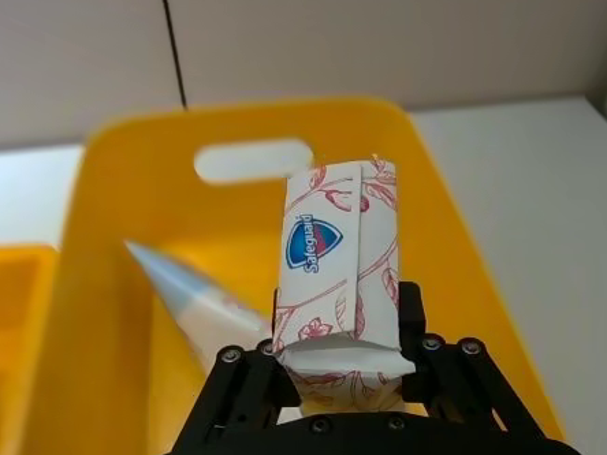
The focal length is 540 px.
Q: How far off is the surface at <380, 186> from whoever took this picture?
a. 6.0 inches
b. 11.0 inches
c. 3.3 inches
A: a. 6.0 inches
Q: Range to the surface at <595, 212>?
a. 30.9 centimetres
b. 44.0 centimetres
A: b. 44.0 centimetres
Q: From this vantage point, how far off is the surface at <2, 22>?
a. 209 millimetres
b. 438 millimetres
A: b. 438 millimetres
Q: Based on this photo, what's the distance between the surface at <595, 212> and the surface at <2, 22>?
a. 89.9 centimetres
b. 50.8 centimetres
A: b. 50.8 centimetres
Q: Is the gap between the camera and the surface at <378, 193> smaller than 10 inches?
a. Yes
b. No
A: a. Yes
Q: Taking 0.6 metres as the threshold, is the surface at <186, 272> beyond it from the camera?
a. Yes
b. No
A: b. No
